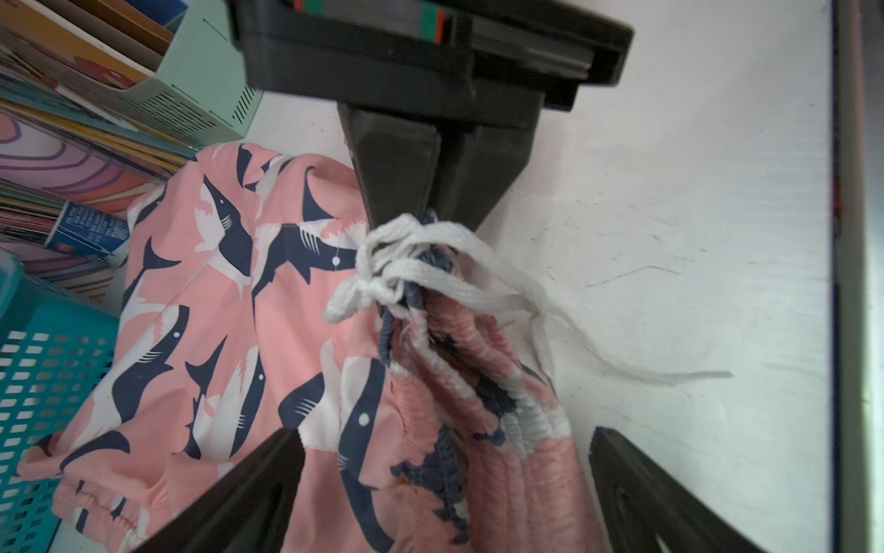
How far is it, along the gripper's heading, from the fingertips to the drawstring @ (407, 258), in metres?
The gripper's remaining advance to be level with the drawstring @ (407, 258) is 0.02 metres.
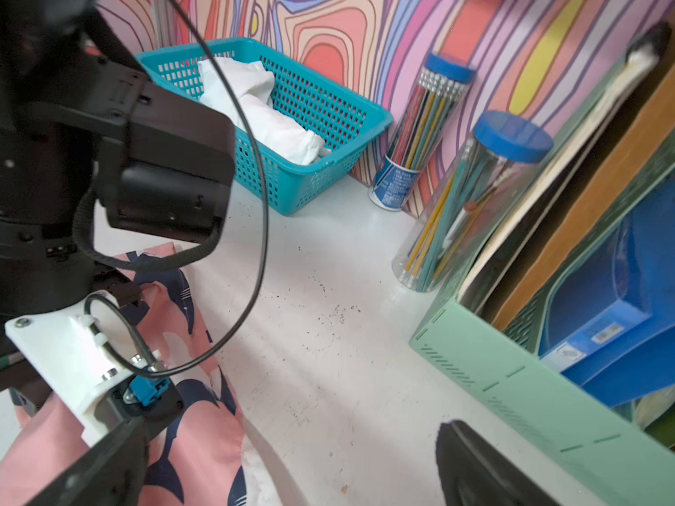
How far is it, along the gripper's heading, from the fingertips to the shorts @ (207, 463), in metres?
The gripper's remaining advance to be level with the shorts @ (207, 463) is 0.09 metres.
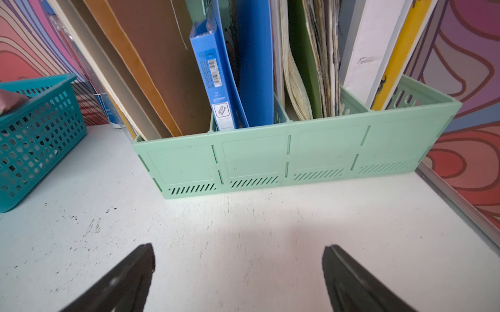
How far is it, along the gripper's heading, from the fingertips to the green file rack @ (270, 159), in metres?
The gripper's remaining advance to be level with the green file rack @ (270, 159) is 0.12 metres.
